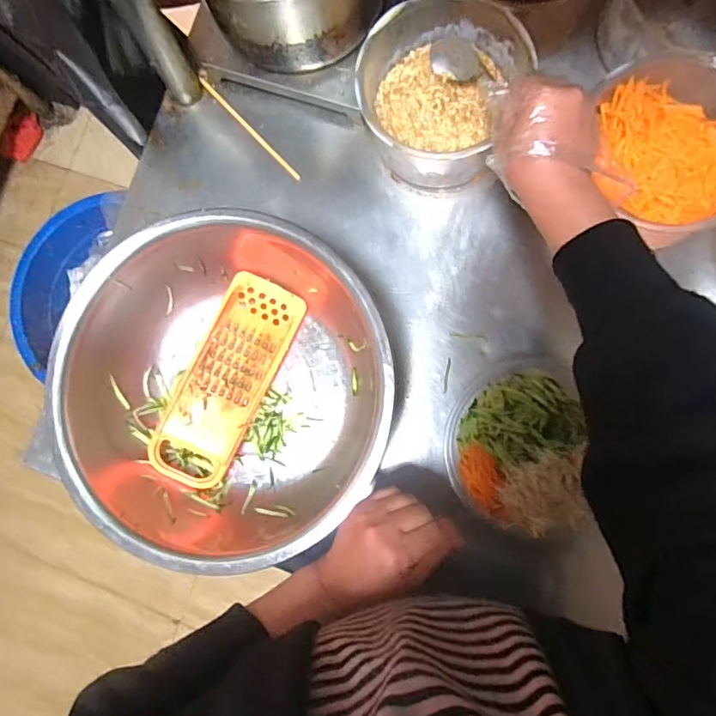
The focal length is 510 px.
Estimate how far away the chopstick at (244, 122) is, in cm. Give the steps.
Endpoints: (199, 78), (299, 180)
Physical span ≈ 17.6 cm
Apparent span = √((299 - 199)² + (180 - 78)²) = 143 px
Distance = focal length · physical span / apparent span = 510 · 17.6 / 143 = 62.8 cm
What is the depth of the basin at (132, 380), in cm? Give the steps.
Endpoints: (220, 211), (220, 574)
Physical span ≈ 37.5 cm
Apparent span = 574 - 211 = 363 px
Distance = focal length · physical span / apparent span = 510 · 37.5 / 363 = 52.7 cm
